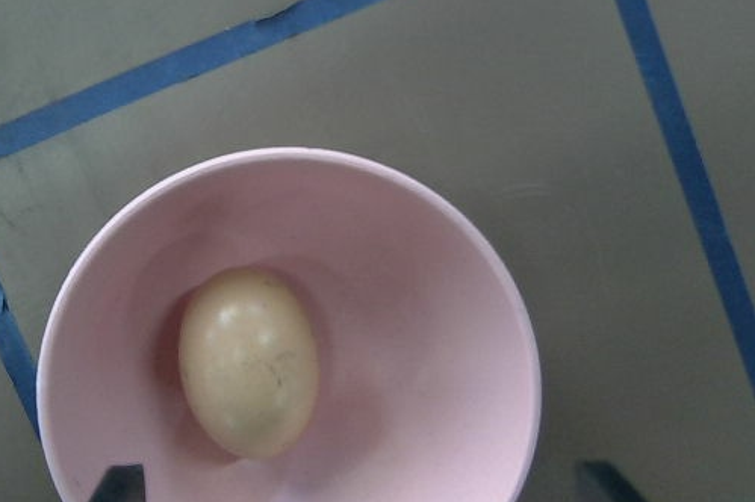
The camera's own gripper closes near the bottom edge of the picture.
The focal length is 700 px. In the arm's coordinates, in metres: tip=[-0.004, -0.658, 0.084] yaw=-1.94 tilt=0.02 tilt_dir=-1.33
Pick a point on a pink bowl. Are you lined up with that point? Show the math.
Pink bowl: pixel (403, 477)
Spot straight below the gripper: (333, 377)
Offset right in the image ~ 0.020 m
Offset up in the image ~ -0.027 m
Image right, in the arm's axes = (cos(yaw), sin(yaw)) = (cos(-1.94), sin(-1.94)) = (-0.361, -0.933)
Image up, in the arm's axes = (-sin(yaw), cos(yaw)) = (0.933, -0.361)
Move = offset right * image right + offset up * image up = 0.020 * (-0.361, -0.933) + (-0.027) * (0.933, -0.361) = (-0.032, -0.009) m
New position = tip + move = (-0.004, -0.658) + (-0.032, -0.009) = (-0.036, -0.667) m
Length of the move = sqrt((-0.032)**2 + (-0.009)**2) = 0.033 m
Lined up (within 0.02 m)? 0.033 >= 0.02, so no
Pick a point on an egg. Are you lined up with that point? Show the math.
Egg: pixel (247, 347)
Spot straight below the gripper: (333, 377)
Offset right in the image ~ -0.028 m
Offset up in the image ~ 0.017 m
Image right, in the arm's axes = (cos(yaw), sin(yaw)) = (cos(-1.94), sin(-1.94)) = (-0.361, -0.933)
Image up, in the arm's axes = (-sin(yaw), cos(yaw)) = (0.933, -0.361)
Move = offset right * image right + offset up * image up = -0.028 * (-0.361, -0.933) + 0.017 * (0.933, -0.361) = (0.026, 0.020) m
New position = tip + move = (-0.004, -0.658) + (0.026, 0.020) = (0.022, -0.638) m
Length of the move = sqrt(0.026**2 + 0.020**2) = 0.033 m
Lined up (within 0.02 m)? 0.033 >= 0.02, so no
